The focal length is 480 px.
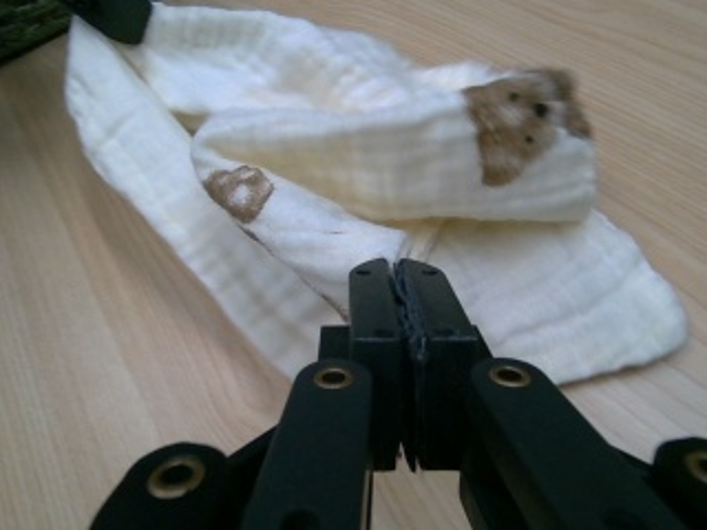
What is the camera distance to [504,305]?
158 millimetres

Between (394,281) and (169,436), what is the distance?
9.8 centimetres

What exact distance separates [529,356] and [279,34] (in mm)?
138

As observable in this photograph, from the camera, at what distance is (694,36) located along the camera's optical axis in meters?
0.218

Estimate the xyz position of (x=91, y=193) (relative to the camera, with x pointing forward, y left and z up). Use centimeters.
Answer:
(22.5, 12.3, 3.4)

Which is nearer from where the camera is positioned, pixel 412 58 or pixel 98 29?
pixel 98 29

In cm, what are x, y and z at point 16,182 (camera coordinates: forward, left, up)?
(23.9, 16.9, 4.2)

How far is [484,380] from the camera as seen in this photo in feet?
0.224

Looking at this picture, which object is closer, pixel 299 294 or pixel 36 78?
pixel 299 294

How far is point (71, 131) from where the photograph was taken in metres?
0.254

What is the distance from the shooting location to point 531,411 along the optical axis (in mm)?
62

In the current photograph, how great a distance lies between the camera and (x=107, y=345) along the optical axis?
0.177m

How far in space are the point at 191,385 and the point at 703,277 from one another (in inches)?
6.82

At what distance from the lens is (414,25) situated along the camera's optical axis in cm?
25.7

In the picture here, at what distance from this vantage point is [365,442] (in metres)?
0.057

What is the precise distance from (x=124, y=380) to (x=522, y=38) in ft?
0.771

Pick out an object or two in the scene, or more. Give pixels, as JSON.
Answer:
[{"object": "cloth", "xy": [383, 155]}]

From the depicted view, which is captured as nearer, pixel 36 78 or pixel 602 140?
pixel 602 140
